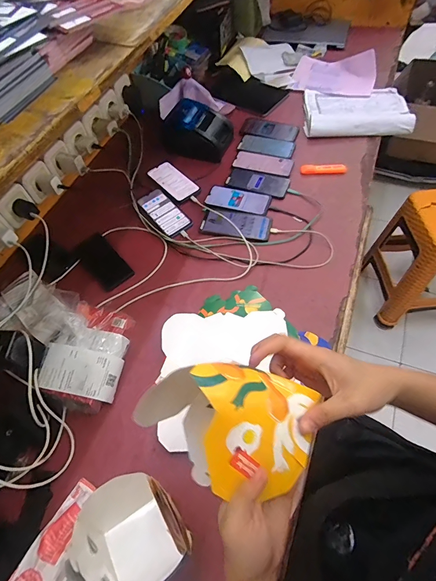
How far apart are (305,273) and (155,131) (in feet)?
2.21

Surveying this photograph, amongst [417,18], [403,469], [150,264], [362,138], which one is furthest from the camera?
[417,18]

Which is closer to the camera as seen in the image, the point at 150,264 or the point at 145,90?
the point at 150,264

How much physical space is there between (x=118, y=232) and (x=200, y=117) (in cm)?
43.5

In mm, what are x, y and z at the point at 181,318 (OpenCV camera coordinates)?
(-74, 57, 676)

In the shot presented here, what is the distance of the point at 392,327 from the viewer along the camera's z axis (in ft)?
4.99

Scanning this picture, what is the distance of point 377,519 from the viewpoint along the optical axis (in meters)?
0.36

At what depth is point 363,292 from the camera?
175.0 cm

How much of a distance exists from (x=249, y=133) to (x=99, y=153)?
0.45m

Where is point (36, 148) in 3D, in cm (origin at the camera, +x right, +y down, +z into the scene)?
(-20.2, -15.7, 36.9)

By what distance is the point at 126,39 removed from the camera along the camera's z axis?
0.48m

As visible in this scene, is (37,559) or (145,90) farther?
(145,90)

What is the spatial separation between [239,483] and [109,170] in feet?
2.69

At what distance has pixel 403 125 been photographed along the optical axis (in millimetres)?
1002

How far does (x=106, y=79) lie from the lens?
442 millimetres

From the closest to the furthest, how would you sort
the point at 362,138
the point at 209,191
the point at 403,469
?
the point at 403,469 → the point at 209,191 → the point at 362,138

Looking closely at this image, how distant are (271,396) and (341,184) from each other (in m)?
0.78

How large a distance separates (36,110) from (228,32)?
108.9 cm

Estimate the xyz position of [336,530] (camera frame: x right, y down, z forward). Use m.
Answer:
(0.137, 0.278, 0.385)

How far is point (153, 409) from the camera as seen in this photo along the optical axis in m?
0.32

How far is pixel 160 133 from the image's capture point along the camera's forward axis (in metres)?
1.04

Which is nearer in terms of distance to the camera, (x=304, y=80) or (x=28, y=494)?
(x=28, y=494)

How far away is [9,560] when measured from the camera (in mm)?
488
